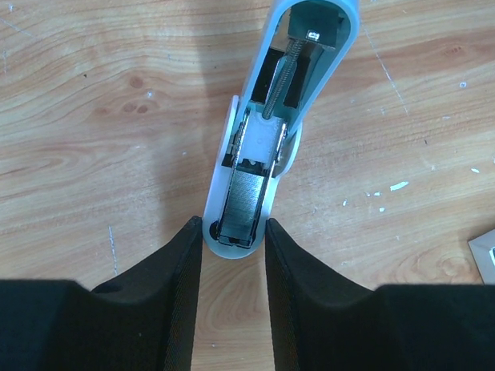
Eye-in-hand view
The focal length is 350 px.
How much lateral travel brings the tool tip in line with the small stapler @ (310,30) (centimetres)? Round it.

right 2

